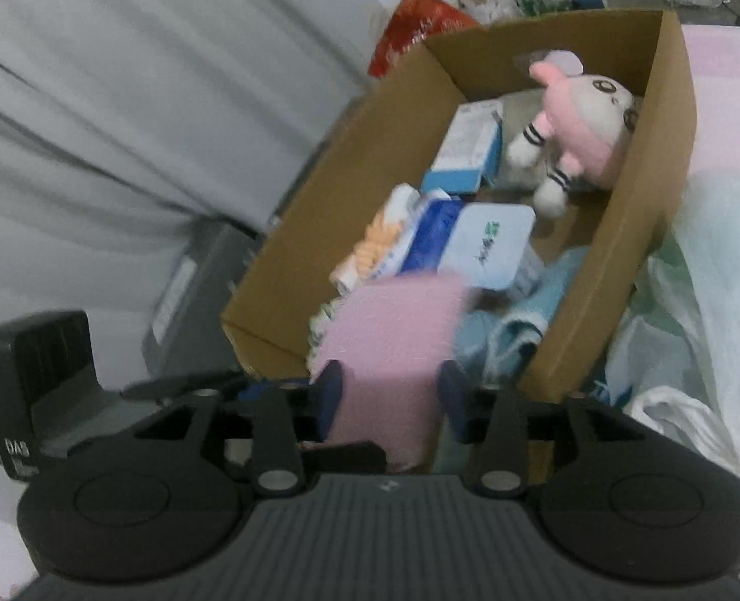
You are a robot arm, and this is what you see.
Prompt: Distance from camera: which is greater, point 87,257 or point 661,191?
Response: point 87,257

Prompt: How far are point 270,100 and point 87,257 from each other?
Response: 95.9 centimetres

Prompt: Depth reading at point 270,100?
Response: 132.4 centimetres

Prompt: From this vantage point, how far off is point 155,107?
Response: 107.6 centimetres

